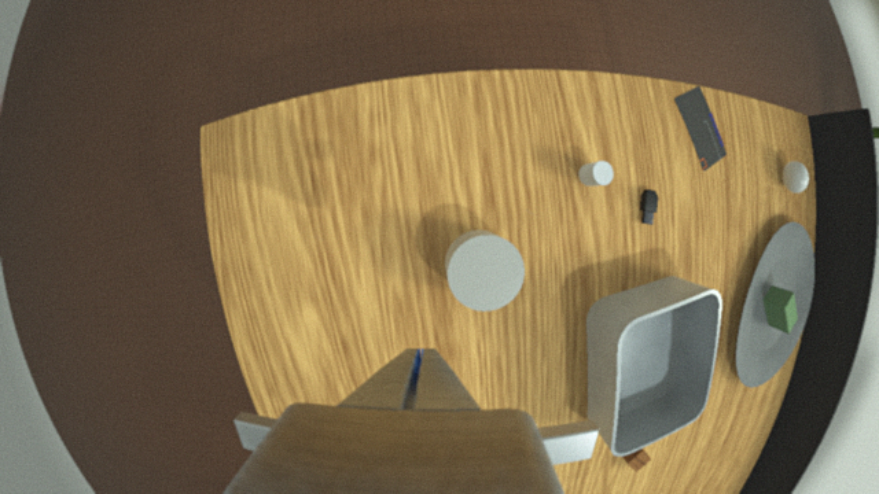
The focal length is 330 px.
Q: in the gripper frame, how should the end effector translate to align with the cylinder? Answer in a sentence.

3.9 cm to the right and 2.2 cm up should do it.

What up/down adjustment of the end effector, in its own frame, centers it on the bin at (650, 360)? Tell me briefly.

Shift 9.1 cm down to line up.

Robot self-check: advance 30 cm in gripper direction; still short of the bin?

No

